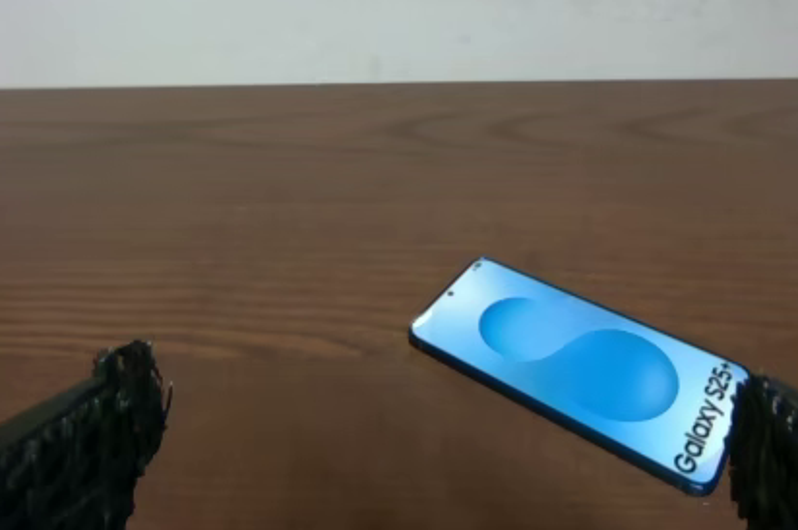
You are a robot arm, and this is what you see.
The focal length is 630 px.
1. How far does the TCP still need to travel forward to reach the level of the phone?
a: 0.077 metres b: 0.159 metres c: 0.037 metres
b: 0.159 metres
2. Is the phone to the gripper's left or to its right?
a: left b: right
b: right
